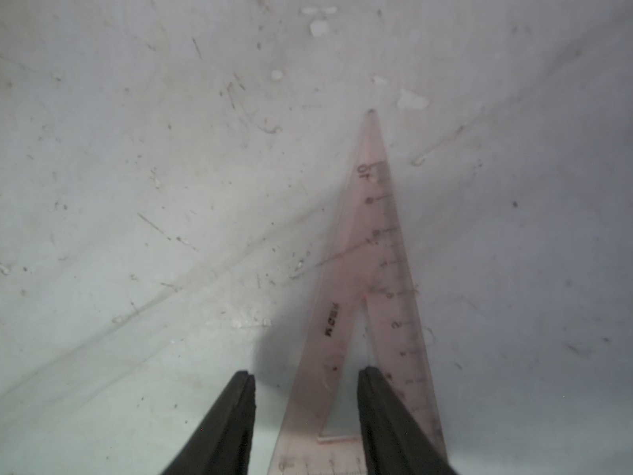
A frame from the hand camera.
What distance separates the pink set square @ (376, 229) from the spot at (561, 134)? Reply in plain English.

Straight-line distance, the pink set square @ (376, 229) to the spot at (561, 134): 58 mm.

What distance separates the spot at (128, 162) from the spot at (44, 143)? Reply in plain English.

Straight-line distance, the spot at (128, 162) to the spot at (44, 143): 37 mm.

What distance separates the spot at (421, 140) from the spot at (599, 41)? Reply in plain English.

Straight-line distance, the spot at (421, 140) to the spot at (599, 41): 51 mm.

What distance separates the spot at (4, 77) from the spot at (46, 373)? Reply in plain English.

Straight-line distance, the spot at (4, 77) to the spot at (46, 373): 117 mm.

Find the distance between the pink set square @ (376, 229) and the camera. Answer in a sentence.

The pink set square @ (376, 229) is at a depth of 91 mm.

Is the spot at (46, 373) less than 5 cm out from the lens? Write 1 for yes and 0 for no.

0

